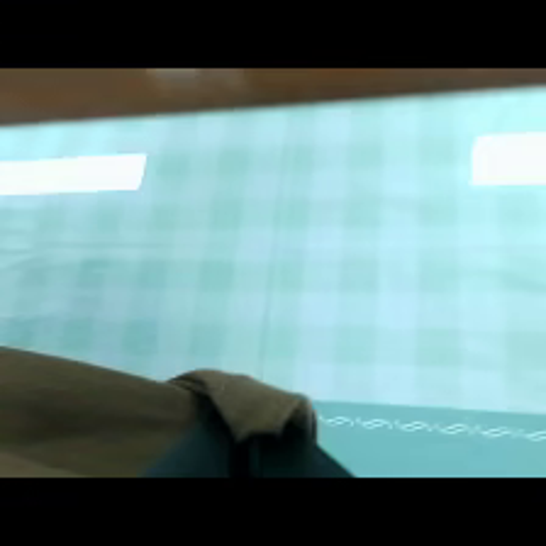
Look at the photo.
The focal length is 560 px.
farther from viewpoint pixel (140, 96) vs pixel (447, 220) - pixel (140, 96)
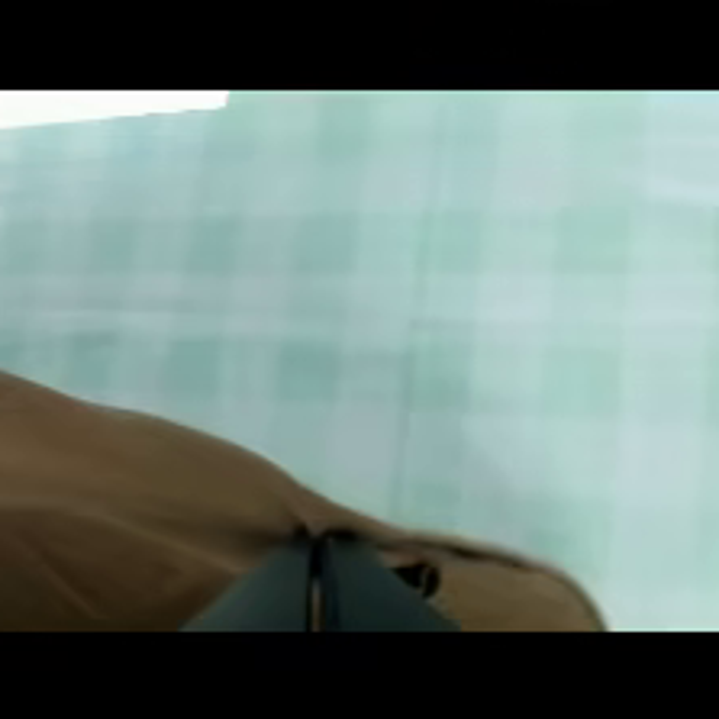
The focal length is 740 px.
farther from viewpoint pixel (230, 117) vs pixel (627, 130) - pixel (230, 117)
